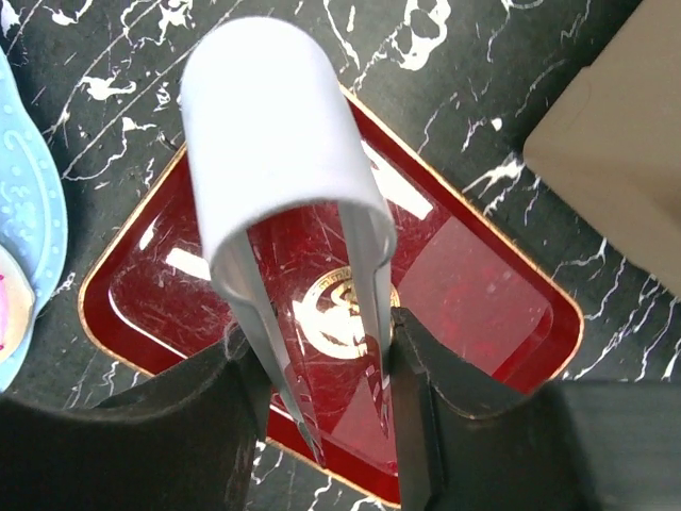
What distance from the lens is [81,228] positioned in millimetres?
225

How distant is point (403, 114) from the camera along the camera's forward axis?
0.231 m

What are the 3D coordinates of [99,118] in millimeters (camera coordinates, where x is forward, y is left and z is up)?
(212, 109, 62)

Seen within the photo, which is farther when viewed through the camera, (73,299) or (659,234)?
(73,299)

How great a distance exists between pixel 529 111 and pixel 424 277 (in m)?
0.105

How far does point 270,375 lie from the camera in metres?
0.121

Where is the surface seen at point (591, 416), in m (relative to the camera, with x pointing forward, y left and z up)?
(0.031, -0.018, -0.011)

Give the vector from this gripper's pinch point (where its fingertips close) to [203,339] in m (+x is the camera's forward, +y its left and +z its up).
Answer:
(0.101, 0.071, -0.026)

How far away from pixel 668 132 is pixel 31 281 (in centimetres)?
26.1

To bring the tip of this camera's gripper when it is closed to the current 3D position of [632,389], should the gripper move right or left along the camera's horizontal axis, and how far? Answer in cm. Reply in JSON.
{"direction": "right", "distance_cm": 2.4}

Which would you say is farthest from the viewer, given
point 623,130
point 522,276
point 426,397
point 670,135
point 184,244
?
point 522,276

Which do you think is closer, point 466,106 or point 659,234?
point 659,234

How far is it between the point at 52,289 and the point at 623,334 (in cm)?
33.0

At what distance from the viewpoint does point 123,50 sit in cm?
20.5

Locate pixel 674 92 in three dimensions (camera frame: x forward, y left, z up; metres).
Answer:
(0.157, -0.117, 0.057)

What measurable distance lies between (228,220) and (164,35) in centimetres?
16.5

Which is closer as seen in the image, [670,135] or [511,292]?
[670,135]

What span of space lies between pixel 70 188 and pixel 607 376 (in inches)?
13.30

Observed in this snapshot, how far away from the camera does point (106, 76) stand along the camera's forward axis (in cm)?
20.7

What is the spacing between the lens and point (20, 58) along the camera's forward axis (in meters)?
0.200

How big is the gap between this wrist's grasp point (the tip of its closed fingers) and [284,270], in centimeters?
5.0

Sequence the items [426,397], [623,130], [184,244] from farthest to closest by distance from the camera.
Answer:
[184,244] > [623,130] > [426,397]

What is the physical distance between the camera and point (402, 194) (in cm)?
24.1

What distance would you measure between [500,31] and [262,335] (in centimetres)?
20.1

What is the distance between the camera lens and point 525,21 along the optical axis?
226 mm

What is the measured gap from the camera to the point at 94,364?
9.73 inches

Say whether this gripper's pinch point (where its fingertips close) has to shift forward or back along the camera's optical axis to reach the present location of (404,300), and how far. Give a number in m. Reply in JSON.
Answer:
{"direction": "forward", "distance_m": 0.112}
